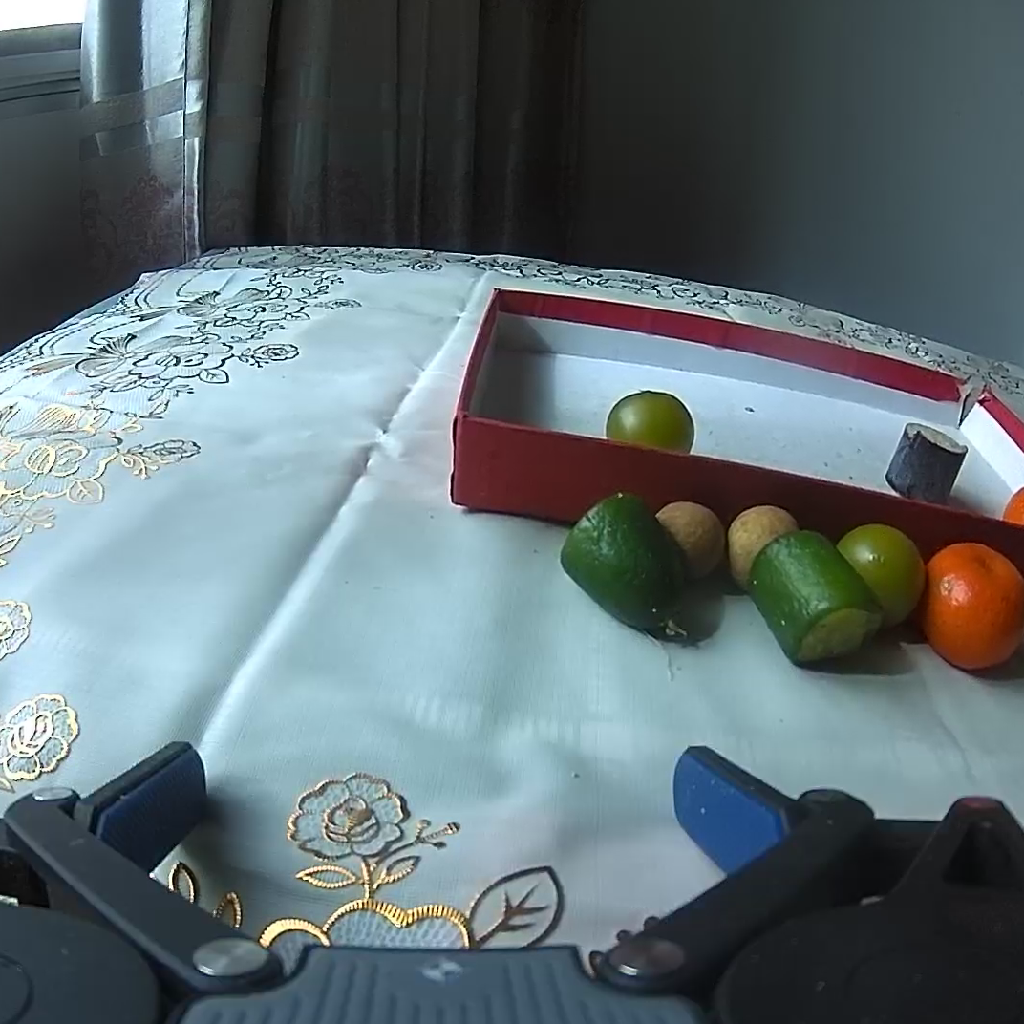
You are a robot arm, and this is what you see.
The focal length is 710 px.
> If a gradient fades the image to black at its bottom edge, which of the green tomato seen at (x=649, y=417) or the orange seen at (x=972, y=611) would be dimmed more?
the orange
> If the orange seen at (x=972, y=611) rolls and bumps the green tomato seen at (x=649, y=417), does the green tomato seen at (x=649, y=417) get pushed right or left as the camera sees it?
left
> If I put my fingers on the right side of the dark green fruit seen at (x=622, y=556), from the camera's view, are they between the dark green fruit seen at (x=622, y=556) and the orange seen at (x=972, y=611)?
yes
